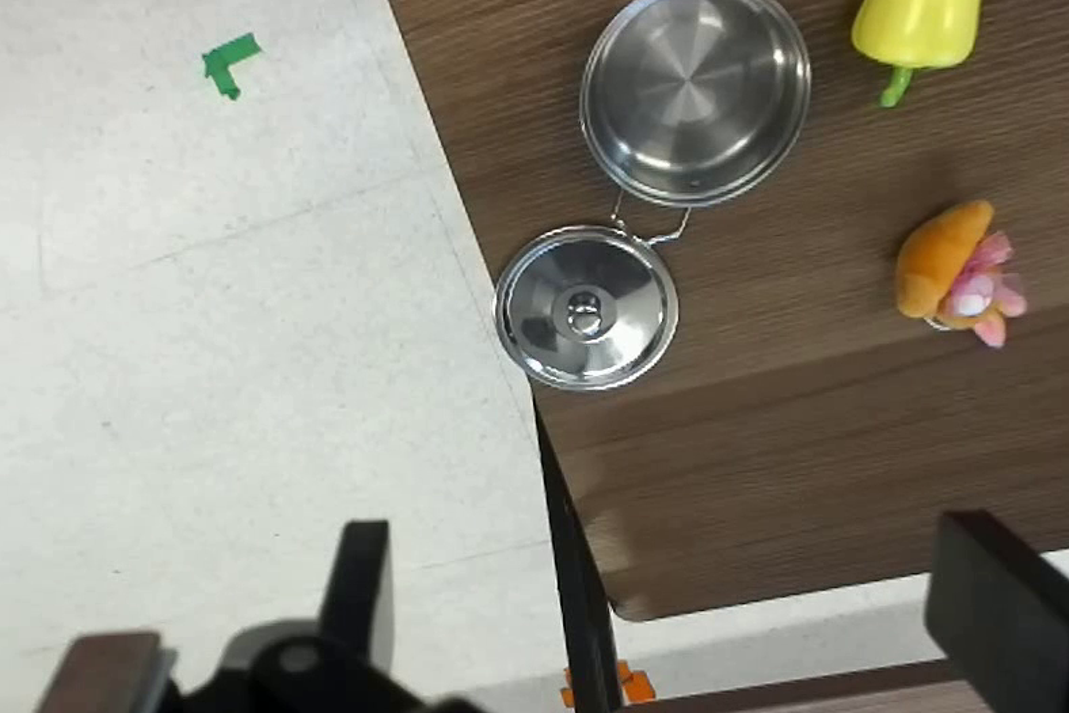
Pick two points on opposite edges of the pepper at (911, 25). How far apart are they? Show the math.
Real size ~ 5.0 cm
Edges: (858, 16), (974, 36)
Size in the image = sqrt((974 - 858)**2 + (36 - 16)**2) = 118 px
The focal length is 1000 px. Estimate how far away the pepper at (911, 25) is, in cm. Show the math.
Distance = focal length * real size / size in the image = 1000 * 5.0 / 118 = 42.4 cm
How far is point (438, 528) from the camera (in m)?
1.62
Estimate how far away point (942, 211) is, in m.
0.50
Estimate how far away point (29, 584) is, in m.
1.78
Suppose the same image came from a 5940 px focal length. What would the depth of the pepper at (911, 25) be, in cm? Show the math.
Distance = focal length * real size / size in the image = 5940 * 5.0 / 118 = 251.7 cm
